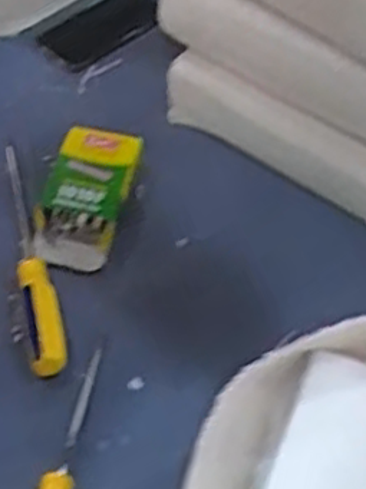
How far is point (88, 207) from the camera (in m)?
0.845
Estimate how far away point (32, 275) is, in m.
0.810
